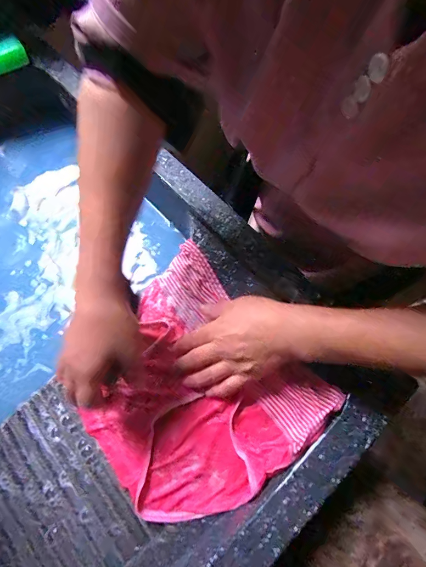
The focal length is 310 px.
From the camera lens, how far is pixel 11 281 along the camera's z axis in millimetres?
482

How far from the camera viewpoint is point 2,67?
519 mm

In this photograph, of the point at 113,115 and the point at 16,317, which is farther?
the point at 16,317

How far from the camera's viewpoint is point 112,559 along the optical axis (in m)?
0.339

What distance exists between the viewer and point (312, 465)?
0.305 meters

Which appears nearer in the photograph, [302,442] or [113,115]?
[113,115]

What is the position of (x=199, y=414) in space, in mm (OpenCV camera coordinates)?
(-16, 151, 360)

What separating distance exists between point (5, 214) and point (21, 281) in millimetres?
143

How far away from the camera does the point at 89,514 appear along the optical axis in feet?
1.165

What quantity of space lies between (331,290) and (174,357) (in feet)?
0.646

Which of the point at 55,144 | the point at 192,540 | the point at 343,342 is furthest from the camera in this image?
the point at 55,144

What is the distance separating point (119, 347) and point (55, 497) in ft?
0.771

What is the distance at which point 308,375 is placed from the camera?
0.347 m

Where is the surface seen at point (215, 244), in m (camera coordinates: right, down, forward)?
(0.003, -0.051, 0.407)

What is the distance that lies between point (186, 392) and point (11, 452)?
0.230 metres

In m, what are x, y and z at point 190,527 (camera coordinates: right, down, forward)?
(-0.024, 0.261, 0.332)

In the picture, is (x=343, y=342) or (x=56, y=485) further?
(x=56, y=485)

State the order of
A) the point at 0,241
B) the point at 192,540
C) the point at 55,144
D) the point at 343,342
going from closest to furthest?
the point at 343,342 < the point at 192,540 < the point at 0,241 < the point at 55,144

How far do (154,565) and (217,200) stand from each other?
421 mm

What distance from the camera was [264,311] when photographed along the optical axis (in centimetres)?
32.4

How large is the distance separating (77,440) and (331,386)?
304 millimetres

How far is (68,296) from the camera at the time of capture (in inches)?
18.23

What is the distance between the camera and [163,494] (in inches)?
13.61
